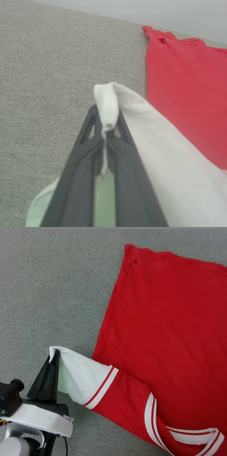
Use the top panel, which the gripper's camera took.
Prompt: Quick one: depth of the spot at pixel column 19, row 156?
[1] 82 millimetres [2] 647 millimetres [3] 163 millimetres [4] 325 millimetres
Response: [3] 163 millimetres

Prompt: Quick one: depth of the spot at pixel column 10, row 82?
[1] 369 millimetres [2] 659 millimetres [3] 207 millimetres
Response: [3] 207 millimetres

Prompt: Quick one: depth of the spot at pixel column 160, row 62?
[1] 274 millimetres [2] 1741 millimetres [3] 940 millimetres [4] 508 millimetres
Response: [1] 274 millimetres

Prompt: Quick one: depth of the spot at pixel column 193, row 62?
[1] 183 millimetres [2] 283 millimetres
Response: [2] 283 millimetres

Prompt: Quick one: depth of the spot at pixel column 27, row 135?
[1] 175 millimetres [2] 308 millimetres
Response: [1] 175 millimetres

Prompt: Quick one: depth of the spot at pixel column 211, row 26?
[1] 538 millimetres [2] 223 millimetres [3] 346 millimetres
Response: [1] 538 millimetres

